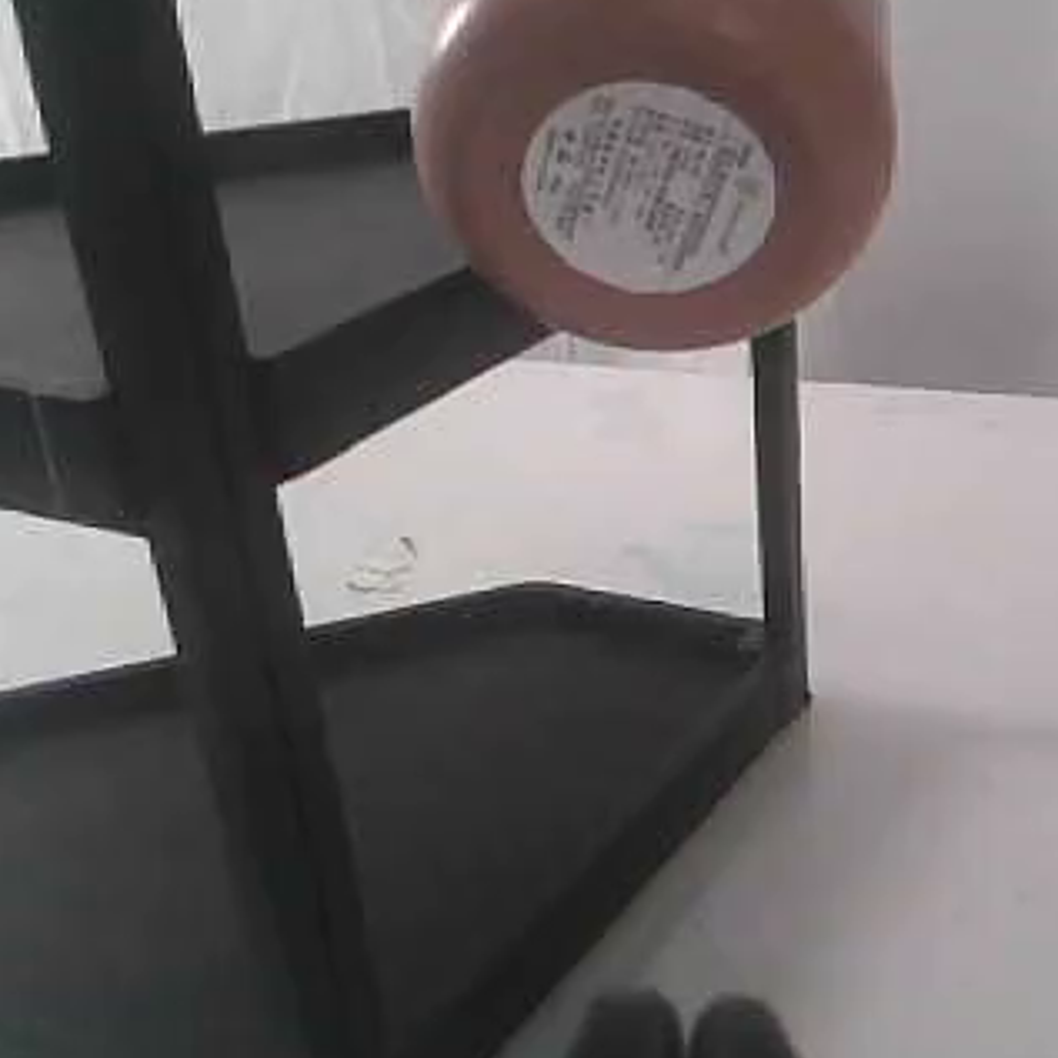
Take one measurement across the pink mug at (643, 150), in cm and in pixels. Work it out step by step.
Real size ≈ 8.3 cm
Edges: (418, 150), (892, 150)
Apparent size = 892 - 418 = 474 px
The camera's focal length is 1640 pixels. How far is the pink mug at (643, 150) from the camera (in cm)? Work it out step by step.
Depth = focal length · real size / apparent size = 1640 · 8.3 / 474 = 28.7 cm
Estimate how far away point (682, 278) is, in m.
0.307
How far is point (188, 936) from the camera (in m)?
0.426
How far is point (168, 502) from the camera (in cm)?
26.9
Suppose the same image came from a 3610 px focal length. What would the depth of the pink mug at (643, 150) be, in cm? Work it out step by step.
Depth = focal length · real size / apparent size = 3610 · 8.3 / 474 = 63.2 cm
